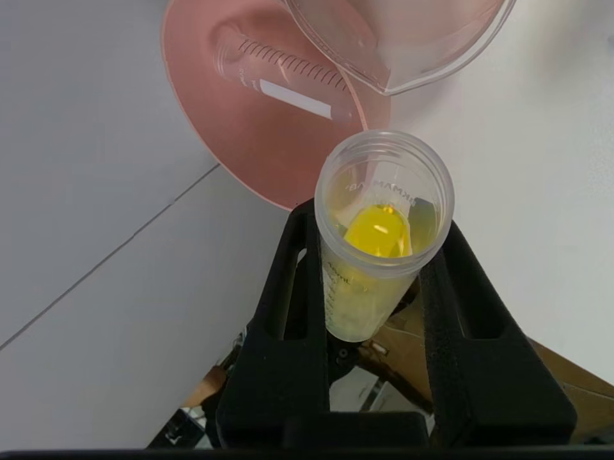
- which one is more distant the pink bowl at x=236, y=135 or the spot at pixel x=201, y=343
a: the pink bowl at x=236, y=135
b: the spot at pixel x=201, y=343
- b
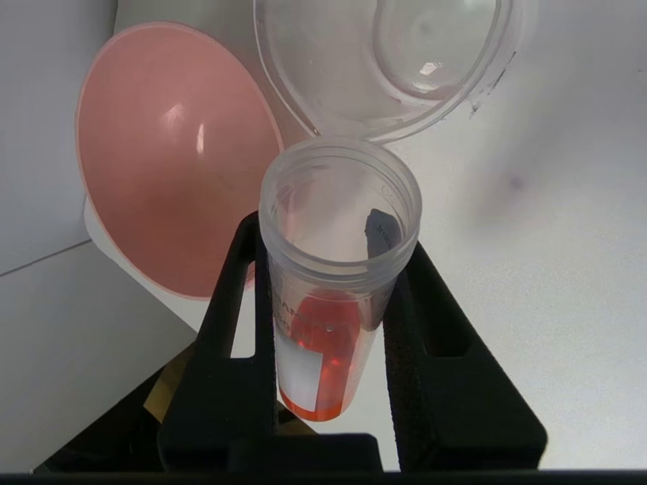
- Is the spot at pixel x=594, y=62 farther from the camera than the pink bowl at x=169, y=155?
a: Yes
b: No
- b
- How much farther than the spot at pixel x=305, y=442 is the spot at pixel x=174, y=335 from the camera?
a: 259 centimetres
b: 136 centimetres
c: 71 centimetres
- c
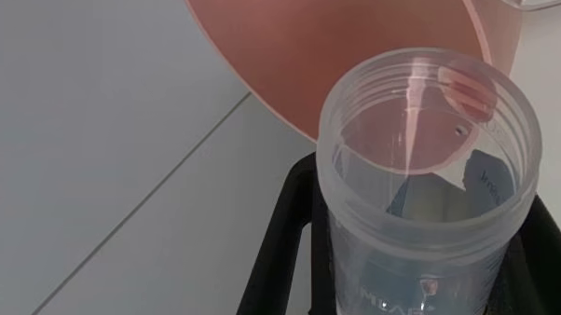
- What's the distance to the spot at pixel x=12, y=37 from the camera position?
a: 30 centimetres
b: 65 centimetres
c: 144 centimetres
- a
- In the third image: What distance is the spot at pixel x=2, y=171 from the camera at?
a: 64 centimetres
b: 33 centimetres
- b
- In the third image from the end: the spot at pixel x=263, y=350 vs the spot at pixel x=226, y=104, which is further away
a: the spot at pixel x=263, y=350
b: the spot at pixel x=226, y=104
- b
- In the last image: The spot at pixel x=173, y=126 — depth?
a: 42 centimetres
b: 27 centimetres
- a
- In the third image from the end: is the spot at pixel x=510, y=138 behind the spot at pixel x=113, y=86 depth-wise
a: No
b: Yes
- a
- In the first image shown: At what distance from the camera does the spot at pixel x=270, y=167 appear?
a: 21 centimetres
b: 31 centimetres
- b
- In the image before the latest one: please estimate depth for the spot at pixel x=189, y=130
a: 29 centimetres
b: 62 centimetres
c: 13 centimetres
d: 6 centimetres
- a
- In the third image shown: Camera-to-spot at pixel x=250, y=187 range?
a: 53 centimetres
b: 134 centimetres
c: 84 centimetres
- a
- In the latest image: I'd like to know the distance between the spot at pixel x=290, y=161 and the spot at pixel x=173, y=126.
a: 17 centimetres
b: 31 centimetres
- a
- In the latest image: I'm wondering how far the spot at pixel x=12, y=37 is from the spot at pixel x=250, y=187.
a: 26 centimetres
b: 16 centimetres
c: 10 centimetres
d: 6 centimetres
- a
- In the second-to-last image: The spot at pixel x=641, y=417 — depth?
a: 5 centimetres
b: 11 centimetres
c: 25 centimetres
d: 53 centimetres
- c
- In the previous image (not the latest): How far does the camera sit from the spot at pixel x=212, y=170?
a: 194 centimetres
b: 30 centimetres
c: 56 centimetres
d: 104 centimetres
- b
